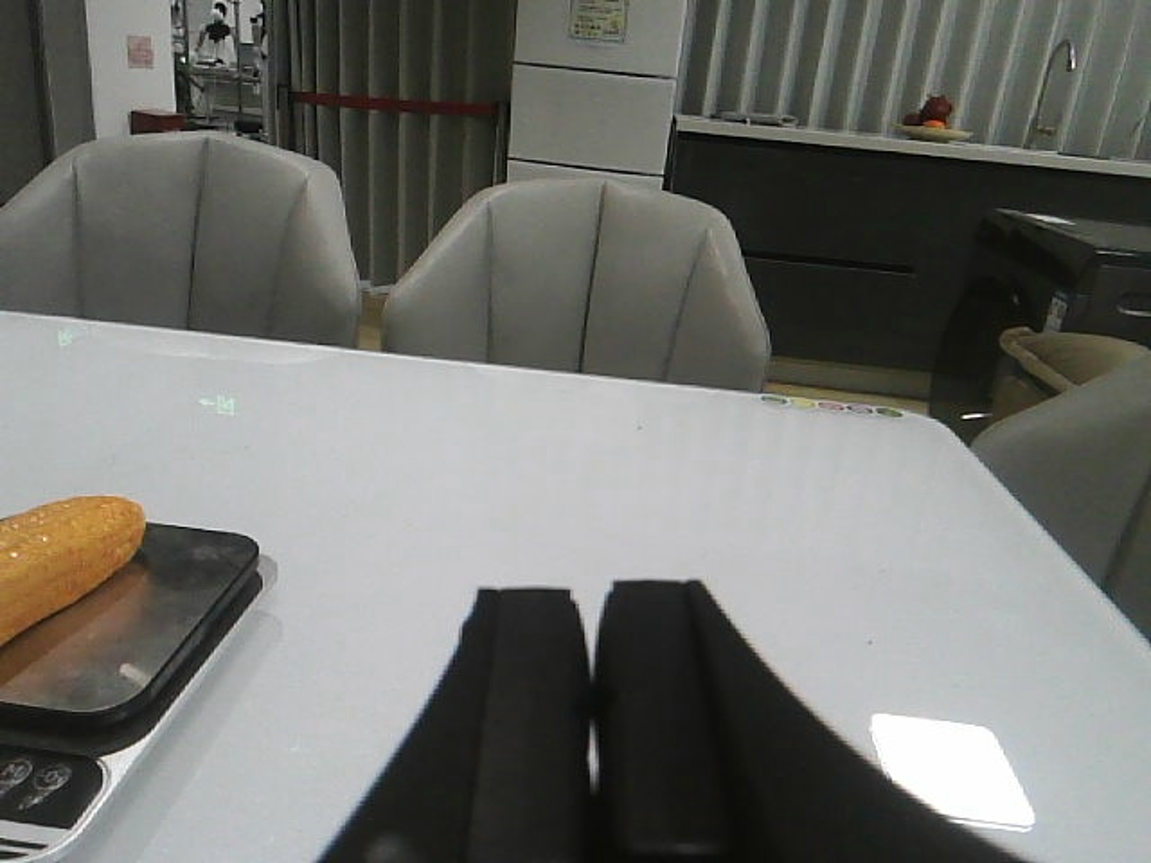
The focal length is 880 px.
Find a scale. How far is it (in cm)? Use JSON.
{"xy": [108, 646], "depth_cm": 36.6}
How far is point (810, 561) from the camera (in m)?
0.571
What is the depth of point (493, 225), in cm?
116.4
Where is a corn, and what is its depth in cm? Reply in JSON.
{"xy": [60, 554], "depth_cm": 37.5}
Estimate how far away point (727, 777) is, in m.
0.080
